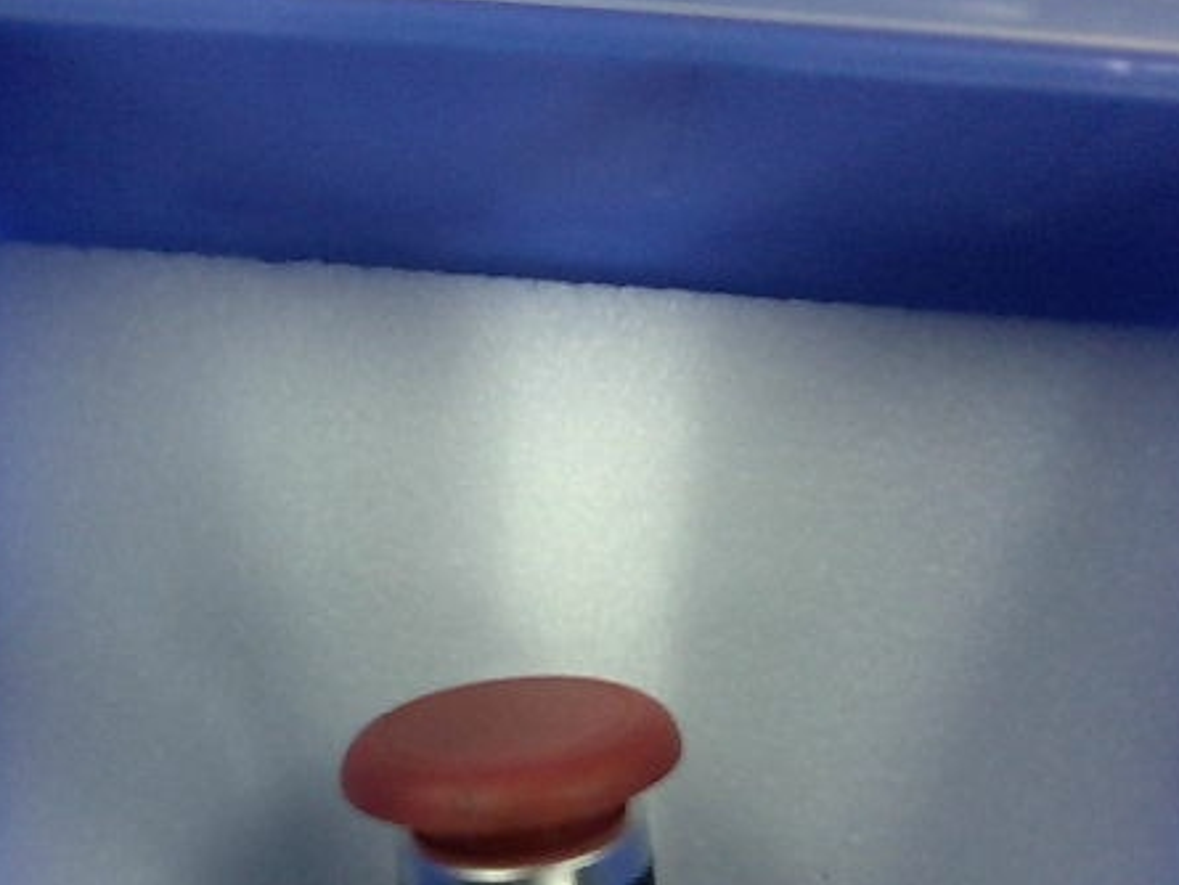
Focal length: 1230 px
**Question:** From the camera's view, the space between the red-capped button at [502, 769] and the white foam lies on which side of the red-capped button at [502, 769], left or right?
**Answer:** right

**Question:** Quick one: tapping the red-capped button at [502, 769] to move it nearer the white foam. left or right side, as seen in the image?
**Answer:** left

